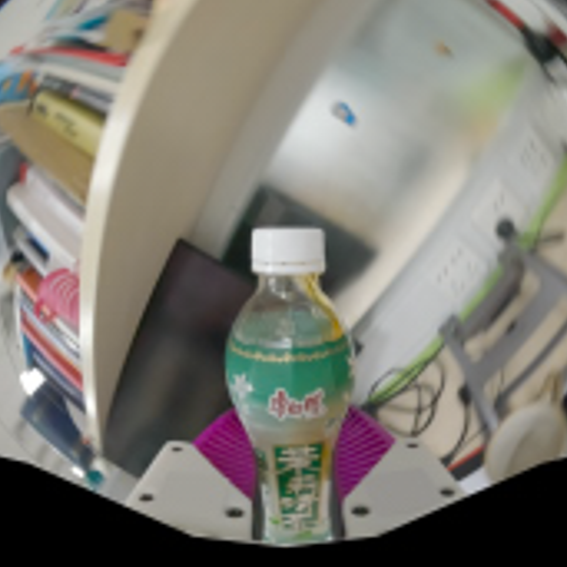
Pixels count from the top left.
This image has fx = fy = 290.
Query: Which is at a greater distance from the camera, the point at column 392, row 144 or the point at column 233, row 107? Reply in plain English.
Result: Of the two, the point at column 392, row 144 and the point at column 233, row 107, the farther is the point at column 392, row 144.
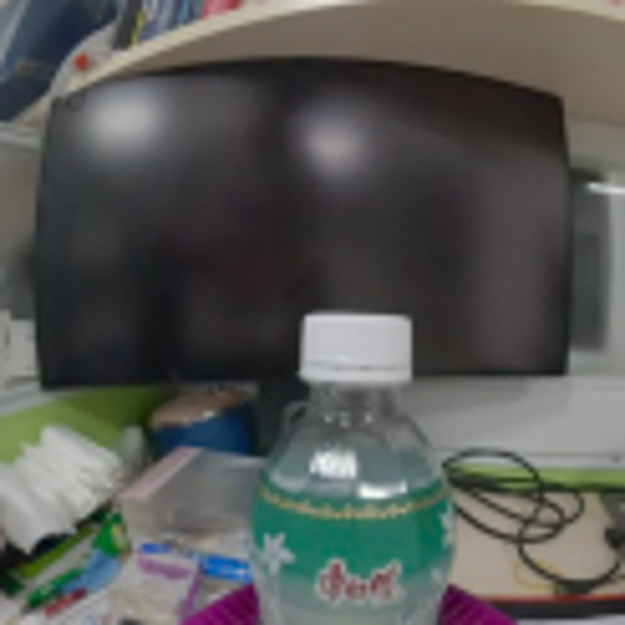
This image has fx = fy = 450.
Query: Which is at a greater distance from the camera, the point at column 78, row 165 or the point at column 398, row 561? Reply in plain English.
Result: Of the two, the point at column 78, row 165 and the point at column 398, row 561, the farther is the point at column 78, row 165.
